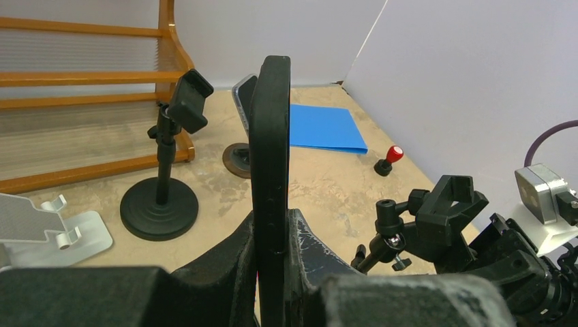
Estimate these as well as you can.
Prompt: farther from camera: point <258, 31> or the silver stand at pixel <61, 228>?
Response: point <258, 31>

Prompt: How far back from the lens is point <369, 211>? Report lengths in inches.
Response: approximately 24.6 inches

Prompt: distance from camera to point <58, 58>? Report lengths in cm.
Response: approximately 42.9 centimeters

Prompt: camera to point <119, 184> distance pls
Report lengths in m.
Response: approximately 0.460 meters

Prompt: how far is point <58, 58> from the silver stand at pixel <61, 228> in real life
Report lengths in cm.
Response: approximately 26.1 centimeters

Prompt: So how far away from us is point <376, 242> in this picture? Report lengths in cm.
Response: approximately 29.1 centimeters

